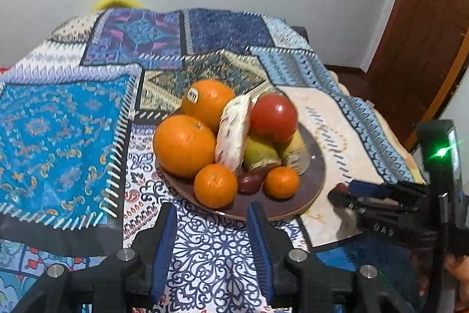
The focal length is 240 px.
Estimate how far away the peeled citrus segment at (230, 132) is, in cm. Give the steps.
True size ~ 2.6 cm
Edge pixels: (219, 130), (247, 135)
Apparent size = sqrt((247 - 219)**2 + (135 - 130)**2) = 28 px
Distance = focal length * true size / apparent size = 240 * 2.6 / 28 = 22.3 cm
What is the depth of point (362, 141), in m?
0.328
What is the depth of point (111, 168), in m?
0.226
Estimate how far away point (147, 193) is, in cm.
22.8
